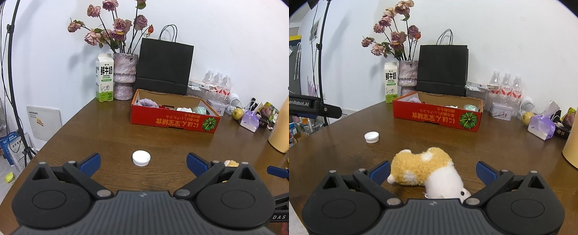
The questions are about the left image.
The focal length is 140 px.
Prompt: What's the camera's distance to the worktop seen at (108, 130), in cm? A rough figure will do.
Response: 41

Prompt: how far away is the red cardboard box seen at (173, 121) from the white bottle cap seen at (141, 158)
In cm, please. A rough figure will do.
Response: 21

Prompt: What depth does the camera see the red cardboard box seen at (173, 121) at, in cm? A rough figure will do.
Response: 45

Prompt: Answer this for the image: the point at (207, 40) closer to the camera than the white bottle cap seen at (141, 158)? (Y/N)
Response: N

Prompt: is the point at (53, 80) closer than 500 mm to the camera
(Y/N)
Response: N

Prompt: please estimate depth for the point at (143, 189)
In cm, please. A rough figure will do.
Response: 23

